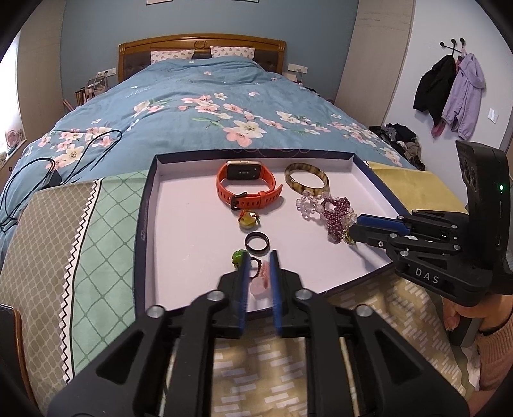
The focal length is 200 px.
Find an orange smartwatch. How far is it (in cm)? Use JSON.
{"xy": [234, 170], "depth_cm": 22.7}
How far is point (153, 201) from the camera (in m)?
0.183
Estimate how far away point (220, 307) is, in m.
0.073
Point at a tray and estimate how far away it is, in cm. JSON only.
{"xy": [188, 236], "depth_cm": 17.2}
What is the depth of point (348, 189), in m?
0.267
